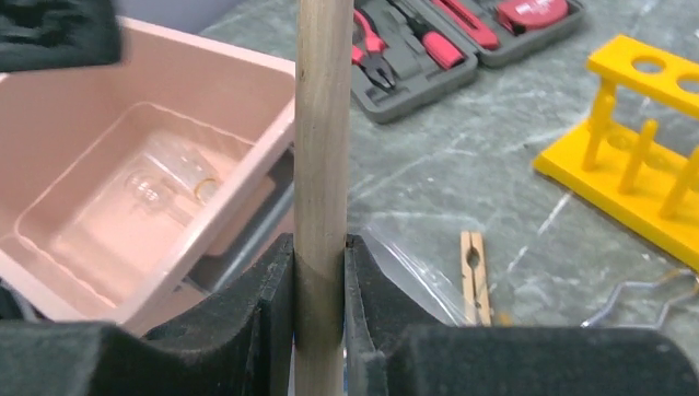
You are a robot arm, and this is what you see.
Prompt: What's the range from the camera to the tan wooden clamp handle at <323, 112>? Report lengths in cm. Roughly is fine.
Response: 12

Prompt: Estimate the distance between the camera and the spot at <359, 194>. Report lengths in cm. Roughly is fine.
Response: 43

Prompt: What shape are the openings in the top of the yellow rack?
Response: The openings in the top of the yellow rack are round.

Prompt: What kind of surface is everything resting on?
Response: A grey, marble-patterned surface with pale veins

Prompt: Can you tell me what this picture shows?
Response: A dark gripper holds a wooden rod upright above a grey marbled surface with a pink bin holding clear glass-like items, an open tool kit, a yellow rack and a wooden clothespin.

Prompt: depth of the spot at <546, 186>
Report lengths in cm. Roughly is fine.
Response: 40

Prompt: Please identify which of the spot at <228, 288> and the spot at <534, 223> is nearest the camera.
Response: spot at <228, 288>

